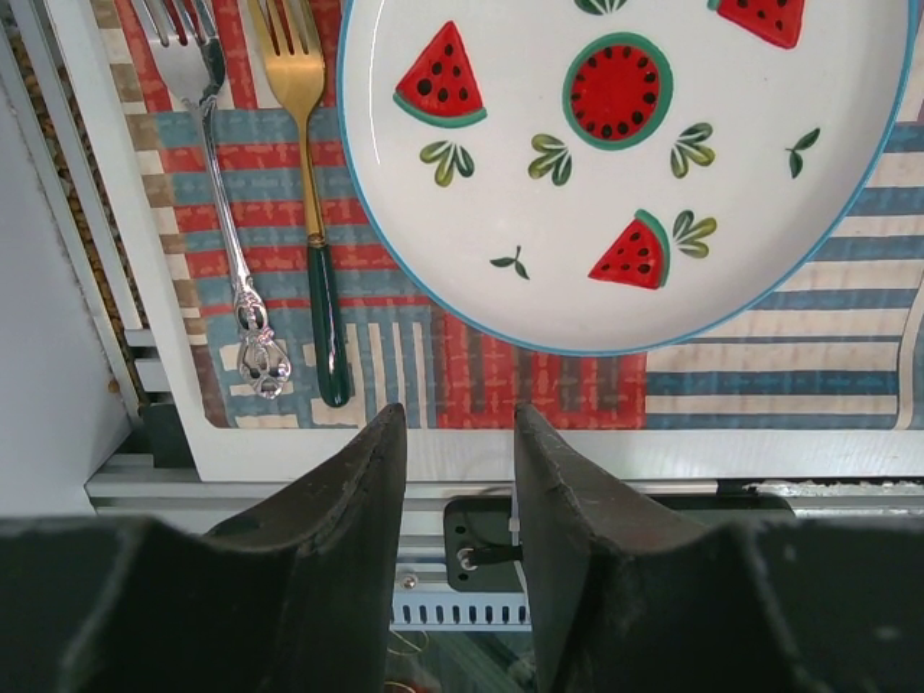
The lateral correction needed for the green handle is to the left.
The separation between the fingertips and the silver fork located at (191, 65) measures 7 inches.
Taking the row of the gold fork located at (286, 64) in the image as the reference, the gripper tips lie below it.
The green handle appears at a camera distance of 10 inches.
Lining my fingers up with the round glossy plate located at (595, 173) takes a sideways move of 2 inches right.
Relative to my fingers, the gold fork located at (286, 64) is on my left.
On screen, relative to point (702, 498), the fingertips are higher.
